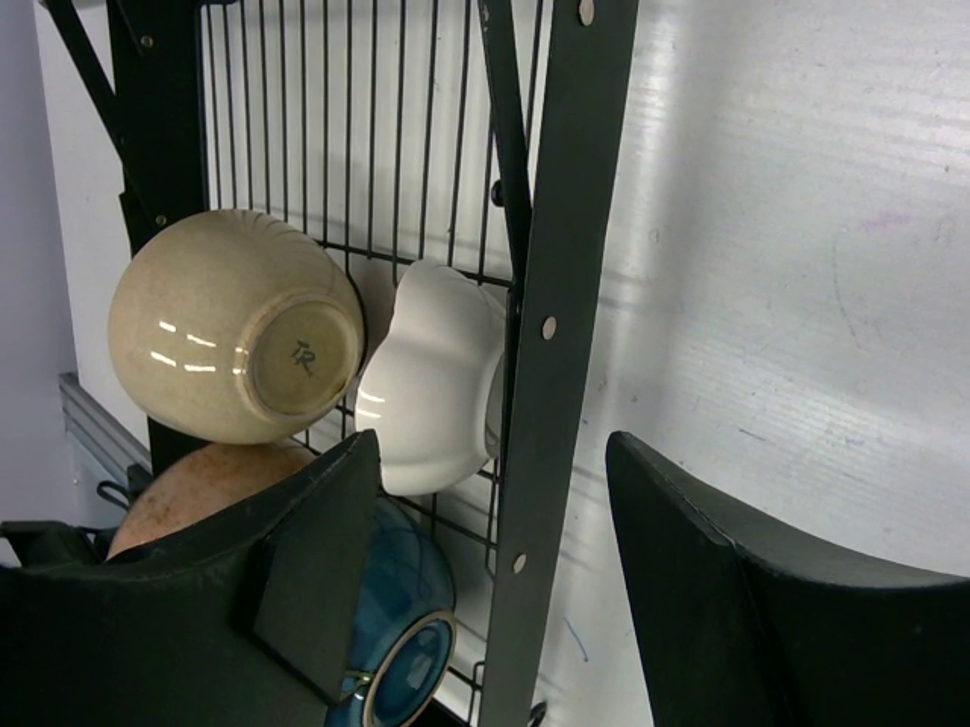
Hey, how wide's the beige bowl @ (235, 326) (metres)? 0.107 metres
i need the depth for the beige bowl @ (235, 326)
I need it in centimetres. 24.4 centimetres
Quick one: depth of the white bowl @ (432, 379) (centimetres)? 21.6 centimetres
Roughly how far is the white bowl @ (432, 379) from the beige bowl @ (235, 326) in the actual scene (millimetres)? 91 millimetres
